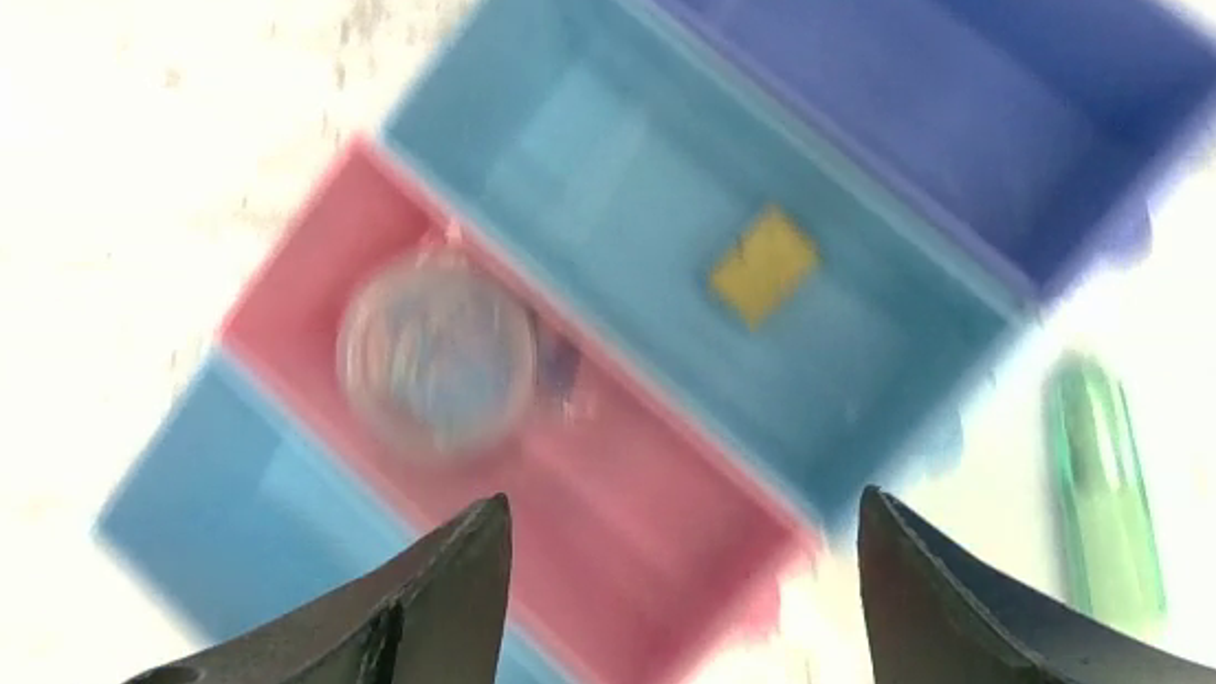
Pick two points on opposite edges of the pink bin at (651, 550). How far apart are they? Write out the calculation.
True span ~ 16.4 cm
Opposite edges: (281, 243), (724, 636)
Apparent span = sqrt((724 - 281)**2 + (636 - 243)**2) = 592 px
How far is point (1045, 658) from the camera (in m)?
0.079
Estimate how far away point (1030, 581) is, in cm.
28.0
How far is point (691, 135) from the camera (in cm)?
28.8
